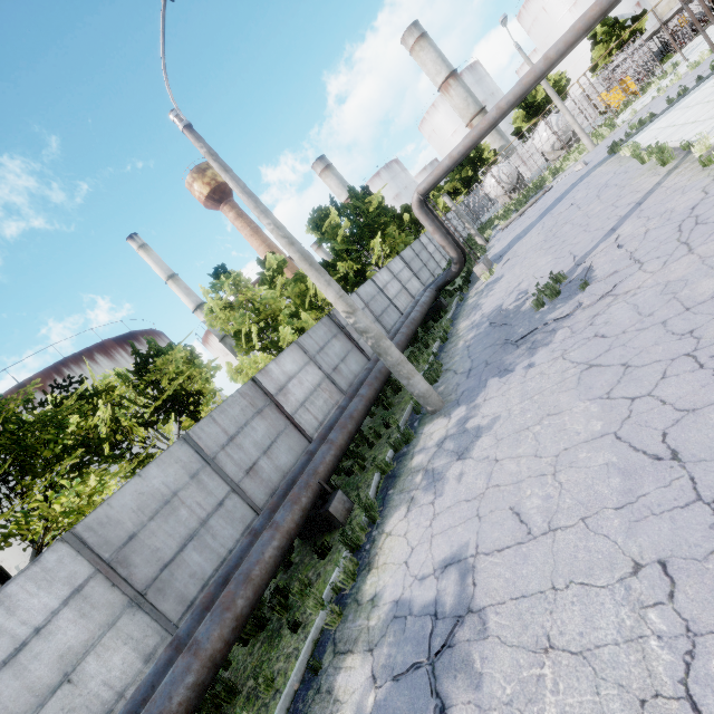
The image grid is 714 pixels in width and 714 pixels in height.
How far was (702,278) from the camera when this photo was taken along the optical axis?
5.46m

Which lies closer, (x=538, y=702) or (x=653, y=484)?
(x=538, y=702)

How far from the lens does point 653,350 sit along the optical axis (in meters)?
4.99

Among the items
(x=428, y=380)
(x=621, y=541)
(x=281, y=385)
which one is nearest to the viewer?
(x=621, y=541)

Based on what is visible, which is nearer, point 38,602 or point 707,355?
point 707,355

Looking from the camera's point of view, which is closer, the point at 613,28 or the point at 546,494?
the point at 546,494

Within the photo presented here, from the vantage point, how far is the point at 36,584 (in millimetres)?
6281

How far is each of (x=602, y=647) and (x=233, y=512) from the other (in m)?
8.20

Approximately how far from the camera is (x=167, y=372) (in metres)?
12.7

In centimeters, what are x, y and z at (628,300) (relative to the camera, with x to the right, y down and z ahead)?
(491, -102, 646)

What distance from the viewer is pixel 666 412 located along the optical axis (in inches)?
160

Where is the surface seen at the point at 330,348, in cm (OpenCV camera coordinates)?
(-111, -35, 1510)

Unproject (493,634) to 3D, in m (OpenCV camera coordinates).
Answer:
(1.33, 2.70, 3.48)

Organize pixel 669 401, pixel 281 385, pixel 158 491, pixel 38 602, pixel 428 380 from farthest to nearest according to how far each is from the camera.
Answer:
pixel 281 385, pixel 428 380, pixel 158 491, pixel 38 602, pixel 669 401

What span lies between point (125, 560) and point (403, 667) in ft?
20.2

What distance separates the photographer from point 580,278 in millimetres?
8633

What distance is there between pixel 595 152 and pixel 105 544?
31422mm

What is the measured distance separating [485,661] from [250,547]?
16.2ft

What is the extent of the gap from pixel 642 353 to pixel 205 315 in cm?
1621

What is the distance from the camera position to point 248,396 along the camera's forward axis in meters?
11.0

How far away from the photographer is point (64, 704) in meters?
5.82

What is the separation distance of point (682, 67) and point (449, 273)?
2587 cm

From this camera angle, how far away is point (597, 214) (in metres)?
12.0
